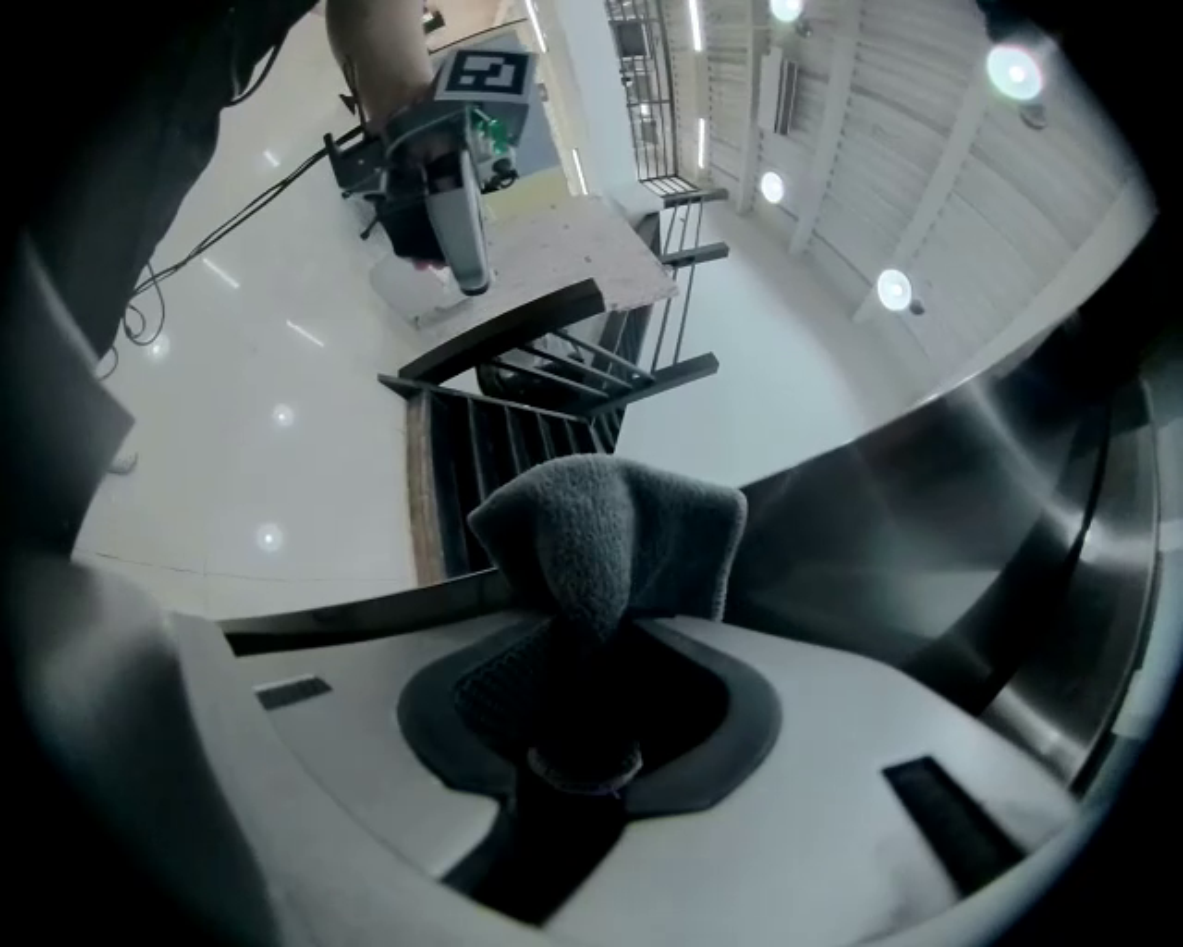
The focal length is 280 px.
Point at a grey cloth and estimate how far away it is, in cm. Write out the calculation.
Location: (594, 537)
Edge pixels: (580, 629), (622, 459)
Apparent span = sqrt((622 - 580)**2 + (629 - 459)**2) = 175 px
Physical span ~ 6.9 cm
Distance = focal length * physical span / apparent span = 280 * 6.9 / 175 = 11.0 cm
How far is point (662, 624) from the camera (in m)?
0.088
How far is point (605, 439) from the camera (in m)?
3.380
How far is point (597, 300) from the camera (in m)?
1.357
